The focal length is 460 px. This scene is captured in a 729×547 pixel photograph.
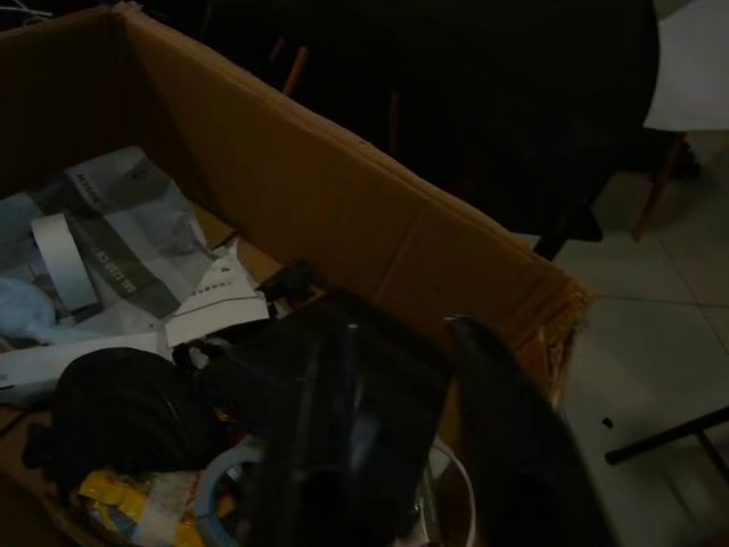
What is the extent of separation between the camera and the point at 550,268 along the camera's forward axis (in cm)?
26.2

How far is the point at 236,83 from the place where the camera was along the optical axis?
11.12 inches

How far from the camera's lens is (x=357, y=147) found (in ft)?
0.90

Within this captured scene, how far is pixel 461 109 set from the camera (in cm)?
47.5

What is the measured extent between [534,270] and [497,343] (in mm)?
192

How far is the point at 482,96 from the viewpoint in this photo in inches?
18.34

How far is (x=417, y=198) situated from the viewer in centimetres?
27.6

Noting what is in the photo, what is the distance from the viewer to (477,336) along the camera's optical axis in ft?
0.30

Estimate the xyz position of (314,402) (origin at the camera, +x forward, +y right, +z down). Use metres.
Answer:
(0.075, -0.008, 0.022)

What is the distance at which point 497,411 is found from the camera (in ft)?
0.24

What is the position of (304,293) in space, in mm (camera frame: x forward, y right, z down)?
(352, -46, 19)

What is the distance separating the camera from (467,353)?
0.09 metres

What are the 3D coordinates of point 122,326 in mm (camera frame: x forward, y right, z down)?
(286, -151, 36)

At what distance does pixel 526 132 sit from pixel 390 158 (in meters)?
0.25
